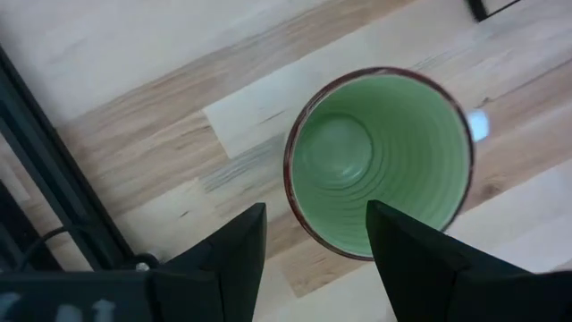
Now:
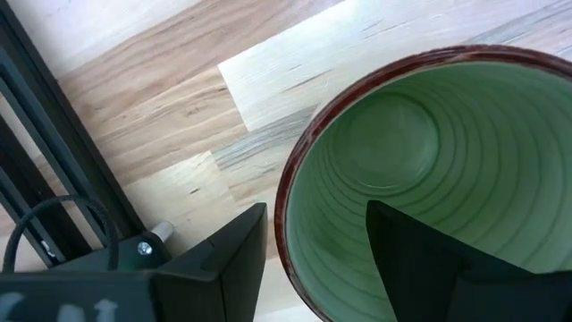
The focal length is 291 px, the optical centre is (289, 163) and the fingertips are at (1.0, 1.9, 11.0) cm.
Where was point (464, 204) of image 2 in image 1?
[390, 185]
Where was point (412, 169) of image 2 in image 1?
[357, 166]
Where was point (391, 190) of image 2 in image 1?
[345, 183]
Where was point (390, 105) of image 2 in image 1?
[337, 122]
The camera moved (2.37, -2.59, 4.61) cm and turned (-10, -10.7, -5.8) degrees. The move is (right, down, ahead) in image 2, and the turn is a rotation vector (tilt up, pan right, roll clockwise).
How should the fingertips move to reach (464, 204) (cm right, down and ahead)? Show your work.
Match in image 1: (390, 185)
Lens distortion: small
Corrected for the turn = (390, 185) rotated by (10, 10.7, 5.8) degrees = (455, 148)
Parallax in y = 148 - 204 = -56 px
Pixels from centre = 148 - 163 = -15 px
Depth = (focal length * move down - pixels from centre * move ahead) / parallax = (291 * (-2.59) - (-15) * 4.61) / (-56) = (-753.69 - (-69.15)) / (-56) = -684.54 / (-56) = 12.2 cm
Right of the camera = (x - centre x) * depth / focal length = (464 - 289) * 12.2 / 291 = 7.3 cm
Down from the camera = (y - centre y) * depth / focal length = (204 - 163) * 12.2 / 291 = 1.7 cm
From the fingertips = (right, down, depth) - fingertips = (7.3, 1.7, 12.2) - (1.0, 1.9, 11.0) = (6.3, -0.2, 1.2) cm
Would the fingertips close on that exact spot? no
